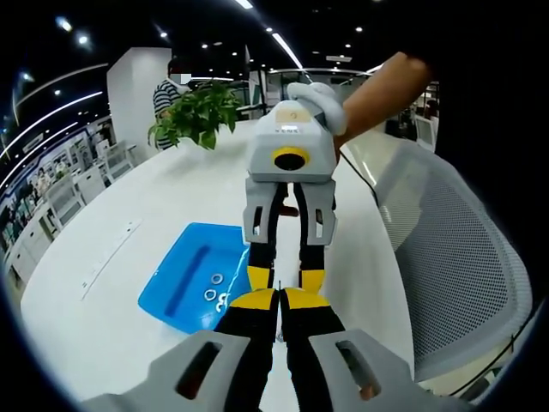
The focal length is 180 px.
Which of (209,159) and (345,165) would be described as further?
(209,159)

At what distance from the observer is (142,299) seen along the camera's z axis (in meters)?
0.158

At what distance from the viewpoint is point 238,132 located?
1198mm

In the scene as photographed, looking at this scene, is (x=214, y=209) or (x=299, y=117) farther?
(x=214, y=209)

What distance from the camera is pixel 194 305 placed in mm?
207

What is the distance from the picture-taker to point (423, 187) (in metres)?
0.273

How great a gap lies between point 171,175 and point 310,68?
6.094m

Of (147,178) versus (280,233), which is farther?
(147,178)

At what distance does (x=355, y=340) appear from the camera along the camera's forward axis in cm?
4.9

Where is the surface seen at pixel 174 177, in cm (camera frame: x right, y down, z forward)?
(-39.8, -11.5, 60.9)

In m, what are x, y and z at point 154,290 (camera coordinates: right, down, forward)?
(-0.165, 0.111, 0.182)

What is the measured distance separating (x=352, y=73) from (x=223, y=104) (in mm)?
6037

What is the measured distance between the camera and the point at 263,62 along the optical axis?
13.785 ft

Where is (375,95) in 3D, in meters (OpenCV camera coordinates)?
(0.146, -0.168, 0.207)

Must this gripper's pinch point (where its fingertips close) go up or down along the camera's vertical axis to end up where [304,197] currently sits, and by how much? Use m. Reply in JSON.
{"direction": "up", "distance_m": 0.067}

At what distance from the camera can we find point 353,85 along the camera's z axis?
4556mm

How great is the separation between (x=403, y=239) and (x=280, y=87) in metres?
6.324

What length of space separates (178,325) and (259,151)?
18.6 centimetres

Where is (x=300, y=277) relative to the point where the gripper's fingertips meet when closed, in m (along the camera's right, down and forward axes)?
(0.016, 0.004, 0.036)

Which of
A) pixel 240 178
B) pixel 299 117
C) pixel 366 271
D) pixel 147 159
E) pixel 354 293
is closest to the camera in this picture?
pixel 299 117

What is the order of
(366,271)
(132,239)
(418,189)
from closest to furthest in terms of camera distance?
(366,271) → (418,189) → (132,239)

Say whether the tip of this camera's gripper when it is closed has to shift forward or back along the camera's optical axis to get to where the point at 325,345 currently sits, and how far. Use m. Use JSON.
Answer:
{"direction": "back", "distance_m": 0.067}

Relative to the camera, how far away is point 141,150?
2.333 m

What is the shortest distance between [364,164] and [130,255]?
283.6cm

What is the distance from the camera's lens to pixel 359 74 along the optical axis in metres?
4.276

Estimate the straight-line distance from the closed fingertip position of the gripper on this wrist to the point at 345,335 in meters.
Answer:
0.067

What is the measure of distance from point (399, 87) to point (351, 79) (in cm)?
624.0
